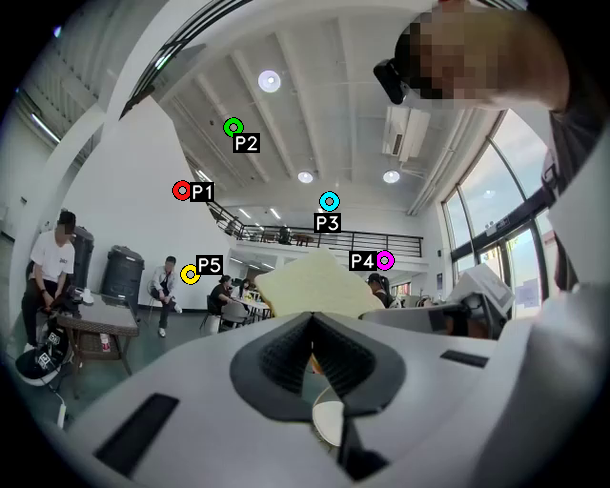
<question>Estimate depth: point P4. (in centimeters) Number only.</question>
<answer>445</answer>
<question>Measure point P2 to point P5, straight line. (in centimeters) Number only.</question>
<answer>527</answer>
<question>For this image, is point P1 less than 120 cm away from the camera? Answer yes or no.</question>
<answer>No.</answer>
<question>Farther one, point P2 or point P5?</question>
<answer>point P2</answer>
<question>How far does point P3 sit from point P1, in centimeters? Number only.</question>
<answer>516</answer>
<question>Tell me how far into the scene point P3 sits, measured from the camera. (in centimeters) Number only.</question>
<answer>603</answer>
